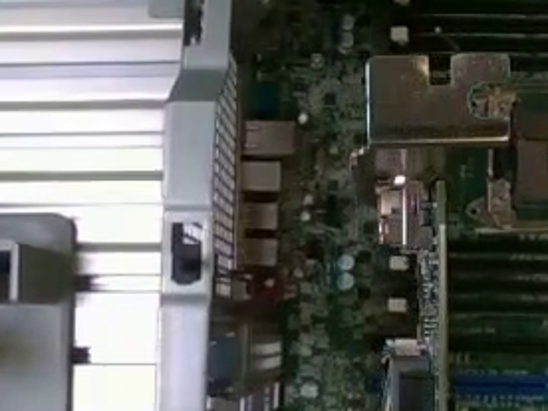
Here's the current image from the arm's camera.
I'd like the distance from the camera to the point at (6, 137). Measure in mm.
about 458 mm
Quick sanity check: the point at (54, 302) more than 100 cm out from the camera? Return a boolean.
false
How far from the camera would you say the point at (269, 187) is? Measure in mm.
about 379 mm
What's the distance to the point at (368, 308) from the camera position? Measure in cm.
about 39.3 cm
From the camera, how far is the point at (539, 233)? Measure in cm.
about 38.5 cm
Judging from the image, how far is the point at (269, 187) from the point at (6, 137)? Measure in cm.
about 16.9 cm
